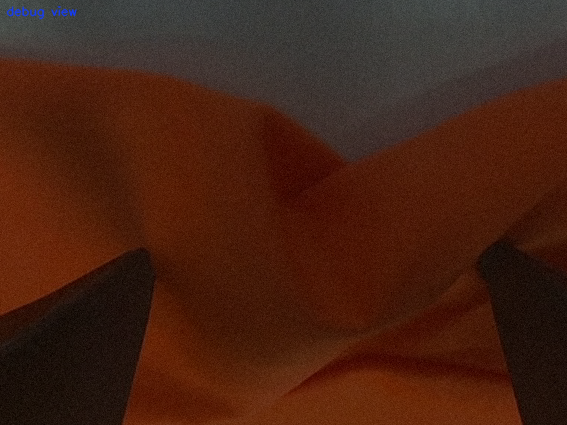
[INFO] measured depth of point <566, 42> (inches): 4.5
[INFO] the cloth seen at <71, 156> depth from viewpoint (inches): 5.3
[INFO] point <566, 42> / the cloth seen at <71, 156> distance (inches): 4.4
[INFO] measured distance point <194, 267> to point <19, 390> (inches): 2.3
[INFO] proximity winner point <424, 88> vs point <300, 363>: point <424, 88>
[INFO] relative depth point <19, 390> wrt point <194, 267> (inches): -2.2
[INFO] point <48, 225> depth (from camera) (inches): 5.8
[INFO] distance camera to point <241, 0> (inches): 4.7
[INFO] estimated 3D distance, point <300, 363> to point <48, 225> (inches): 2.8
